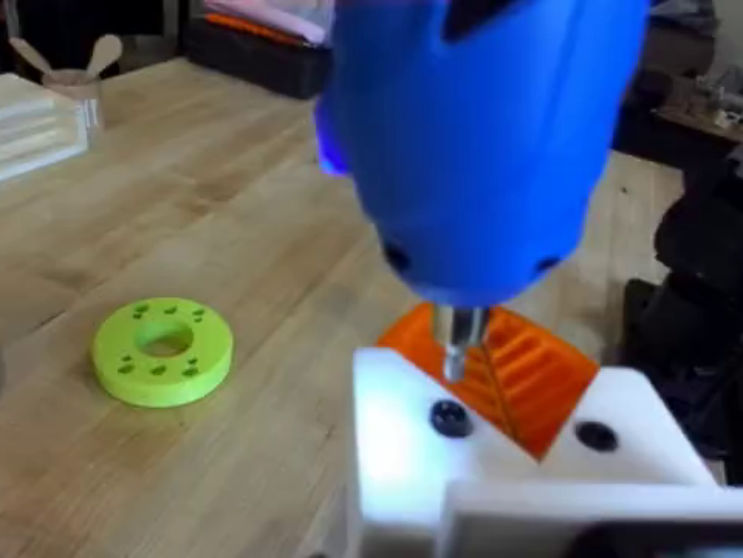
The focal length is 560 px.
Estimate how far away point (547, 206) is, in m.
0.080
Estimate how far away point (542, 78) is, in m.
0.067
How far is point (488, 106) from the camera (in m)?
0.068
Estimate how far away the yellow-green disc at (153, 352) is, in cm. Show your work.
Physical size ≈ 8.6 cm
Opposite edges: (92, 352), (231, 352)
Size in the image = 231 - 92 = 139 px
Depth = focal length × physical size / size in the image = 560 × 8.6 / 139 = 34.6 cm
